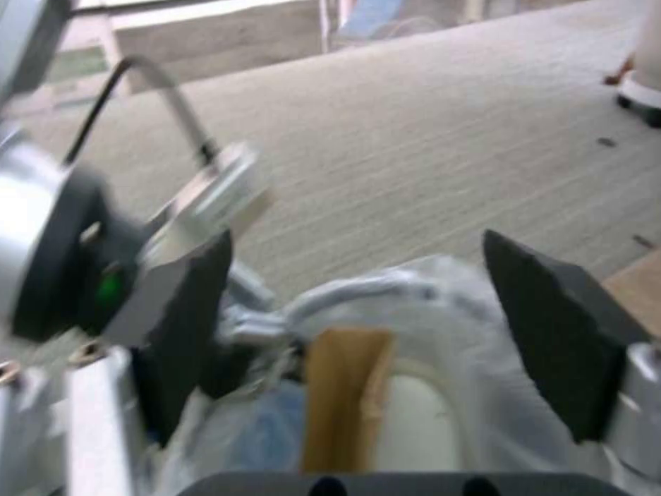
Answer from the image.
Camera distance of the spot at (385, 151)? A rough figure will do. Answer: 1.3m
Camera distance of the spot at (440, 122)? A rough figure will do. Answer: 1.4m
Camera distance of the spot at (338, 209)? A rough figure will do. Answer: 1.0m
